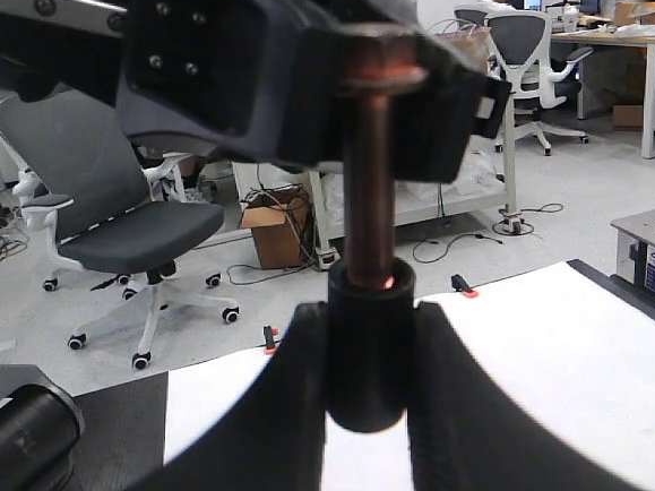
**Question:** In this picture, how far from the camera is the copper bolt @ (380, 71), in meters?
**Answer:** 0.099 m

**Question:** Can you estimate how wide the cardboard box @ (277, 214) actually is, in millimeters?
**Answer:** 268 mm

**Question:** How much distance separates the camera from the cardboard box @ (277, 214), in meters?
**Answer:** 2.435 m

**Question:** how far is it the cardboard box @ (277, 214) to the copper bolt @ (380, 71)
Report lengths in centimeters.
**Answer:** 237.2 cm

